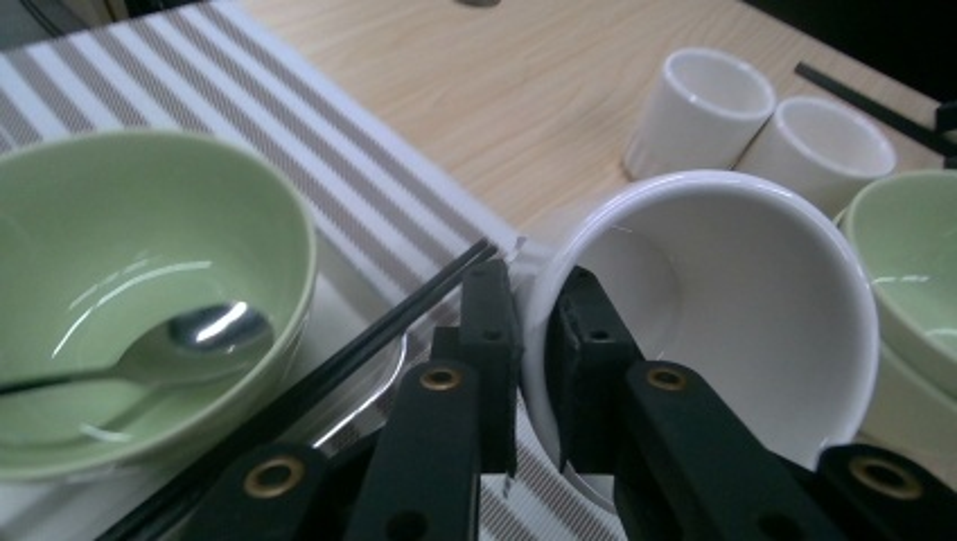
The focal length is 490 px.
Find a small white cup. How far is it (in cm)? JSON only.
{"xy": [709, 107], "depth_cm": 24.7}
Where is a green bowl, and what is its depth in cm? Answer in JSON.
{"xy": [899, 224], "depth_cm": 23.1}
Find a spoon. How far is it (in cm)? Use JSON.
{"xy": [204, 343], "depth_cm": 17.8}
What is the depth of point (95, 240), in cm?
18.5
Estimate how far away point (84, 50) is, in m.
0.298
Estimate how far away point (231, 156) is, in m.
0.180
